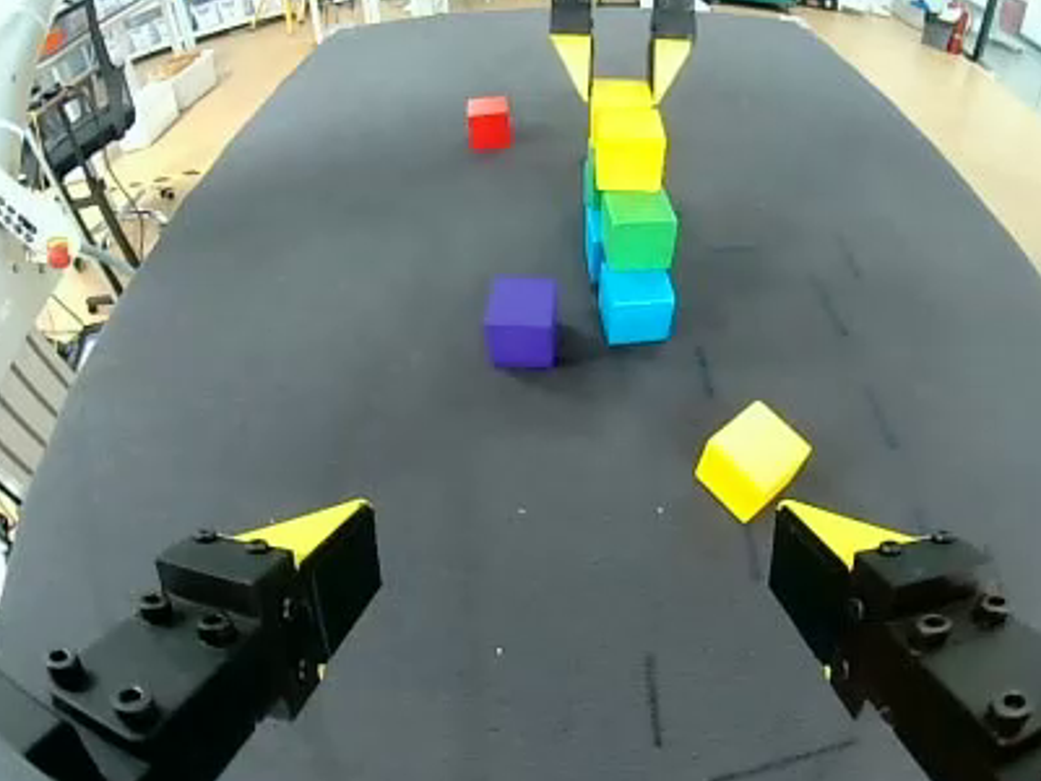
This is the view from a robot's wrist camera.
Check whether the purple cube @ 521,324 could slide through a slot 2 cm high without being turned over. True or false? False.
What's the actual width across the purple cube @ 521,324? ~3.2 cm.
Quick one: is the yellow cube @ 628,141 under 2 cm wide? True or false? False.
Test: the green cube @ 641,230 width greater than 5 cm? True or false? False.
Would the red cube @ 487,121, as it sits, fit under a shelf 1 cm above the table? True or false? False.
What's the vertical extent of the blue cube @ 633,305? ~3.1 cm.
